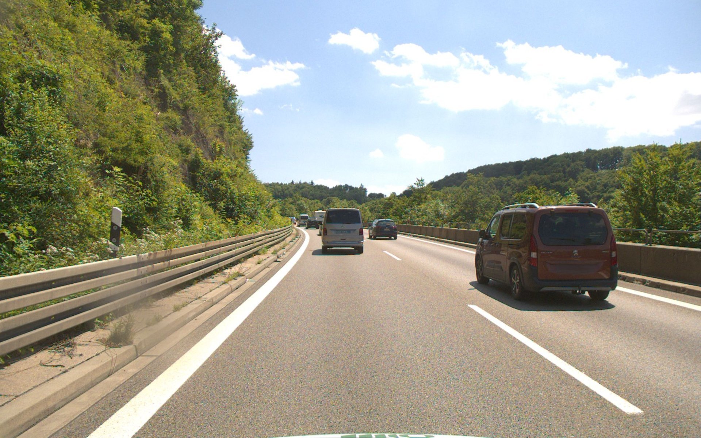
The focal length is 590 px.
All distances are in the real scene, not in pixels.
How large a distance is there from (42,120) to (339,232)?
51.3 ft

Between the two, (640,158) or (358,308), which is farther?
(640,158)

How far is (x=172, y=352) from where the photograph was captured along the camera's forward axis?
22.1 feet

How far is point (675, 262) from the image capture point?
45.6 feet

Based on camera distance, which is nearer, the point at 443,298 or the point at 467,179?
the point at 443,298

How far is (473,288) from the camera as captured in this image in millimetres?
13154

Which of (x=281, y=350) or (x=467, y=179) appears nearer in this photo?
(x=281, y=350)

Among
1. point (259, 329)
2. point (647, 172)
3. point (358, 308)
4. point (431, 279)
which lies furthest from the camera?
point (647, 172)

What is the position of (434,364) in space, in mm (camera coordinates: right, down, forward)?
(841, 1529, 6370)

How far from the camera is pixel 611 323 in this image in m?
8.88

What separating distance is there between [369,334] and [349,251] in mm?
19399

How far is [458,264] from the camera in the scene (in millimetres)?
21220

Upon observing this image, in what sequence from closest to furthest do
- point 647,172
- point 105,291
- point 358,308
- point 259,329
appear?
point 105,291
point 259,329
point 358,308
point 647,172

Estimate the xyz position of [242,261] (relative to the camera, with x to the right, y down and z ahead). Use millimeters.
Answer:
(-3544, 1361, 18332)

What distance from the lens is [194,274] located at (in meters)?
11.9

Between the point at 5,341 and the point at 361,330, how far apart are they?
14.3 feet

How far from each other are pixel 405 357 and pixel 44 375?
3626 mm

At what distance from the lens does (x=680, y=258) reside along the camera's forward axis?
44.9 feet

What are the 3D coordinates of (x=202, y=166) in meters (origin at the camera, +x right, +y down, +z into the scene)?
(-8.77, -2.64, 33.64)

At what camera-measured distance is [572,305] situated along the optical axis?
10.7 m

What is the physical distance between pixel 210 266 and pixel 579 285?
7.95 meters

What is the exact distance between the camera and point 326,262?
20.5 meters

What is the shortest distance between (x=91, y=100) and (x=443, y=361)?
12.4 meters
